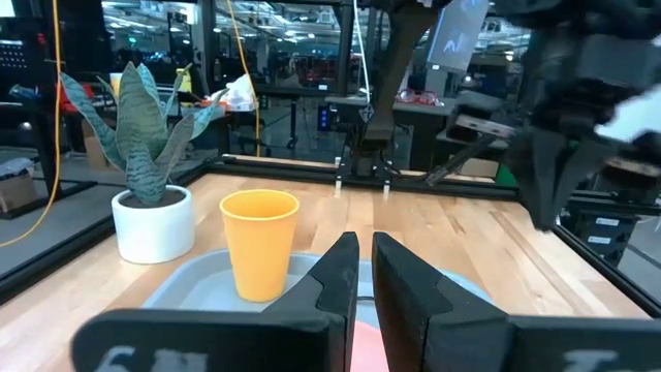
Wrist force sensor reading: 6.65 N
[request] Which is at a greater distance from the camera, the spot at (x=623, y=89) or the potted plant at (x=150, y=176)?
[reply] Looks like the potted plant at (x=150, y=176).
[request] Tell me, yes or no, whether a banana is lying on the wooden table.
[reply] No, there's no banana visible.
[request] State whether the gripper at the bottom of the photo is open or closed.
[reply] The gripper is almost closed, with only a narrow gap between its fingers.
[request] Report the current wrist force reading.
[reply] 6.65 N
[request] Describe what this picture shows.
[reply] A black gripper reaches over a wooden table holding a yellow cup on a light grey-blue tray and a plant in a white pot, with another dark robot arm and a workshop-like space behind.
